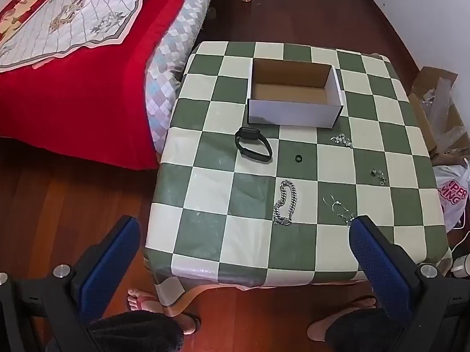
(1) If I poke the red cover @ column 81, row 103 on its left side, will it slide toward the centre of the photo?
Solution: yes
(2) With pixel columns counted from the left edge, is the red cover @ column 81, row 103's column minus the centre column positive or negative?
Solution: negative
